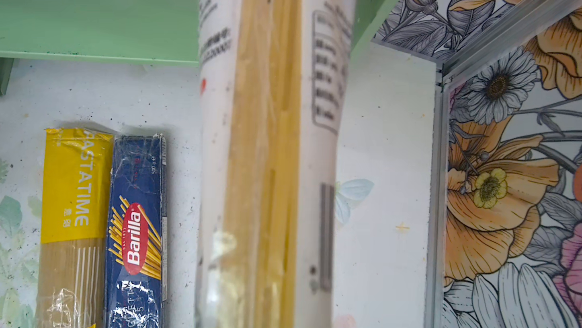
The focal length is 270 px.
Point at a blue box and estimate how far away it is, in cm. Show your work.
Pixel: (136, 286)
Opposite edges: (107, 250), (164, 252)
Size in pixels = sqrt((164 - 107)**2 + (252 - 250)**2) = 57 px
Physical size ~ 7.2 cm
Depth = focal length * physical size / size in pixels = 270 * 7.2 / 57 = 34.1 cm
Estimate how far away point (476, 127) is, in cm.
48.9
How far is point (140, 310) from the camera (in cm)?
33.3
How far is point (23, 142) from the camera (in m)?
0.40
